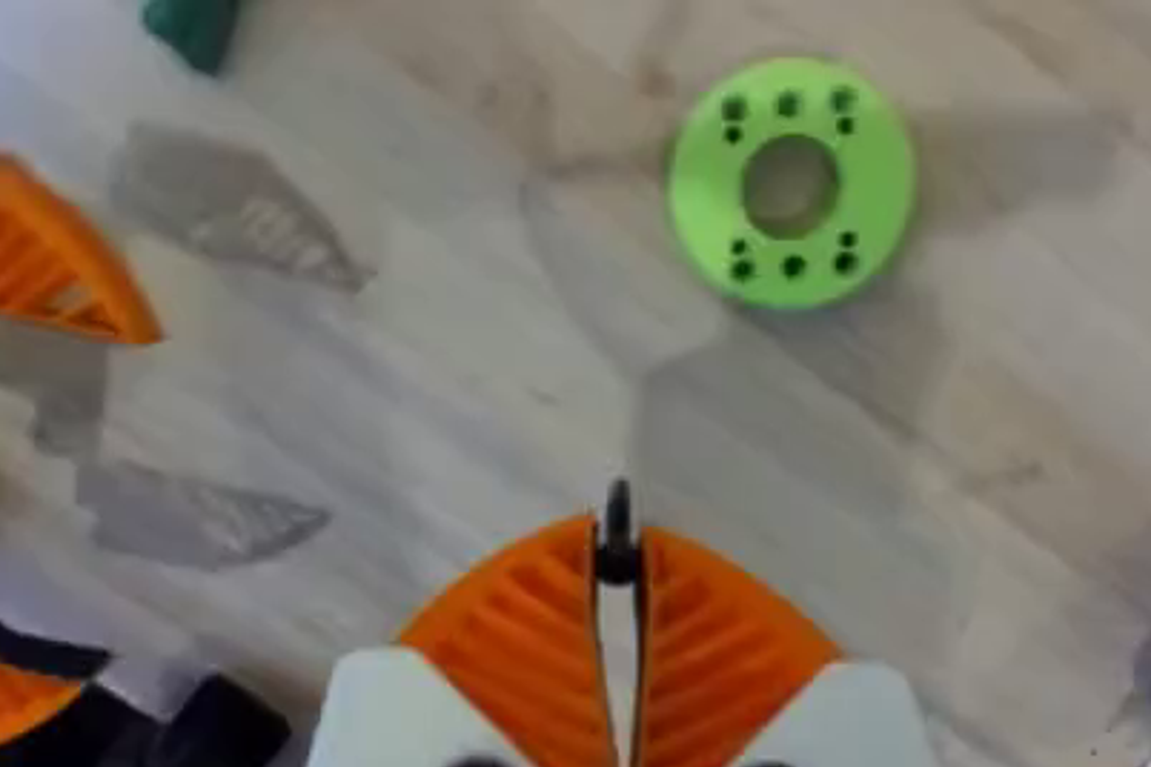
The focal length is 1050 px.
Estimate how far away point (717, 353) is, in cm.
43.1
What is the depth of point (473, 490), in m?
0.46
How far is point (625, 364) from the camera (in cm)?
43.5
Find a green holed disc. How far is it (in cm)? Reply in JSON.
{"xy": [797, 104], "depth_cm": 38.3}
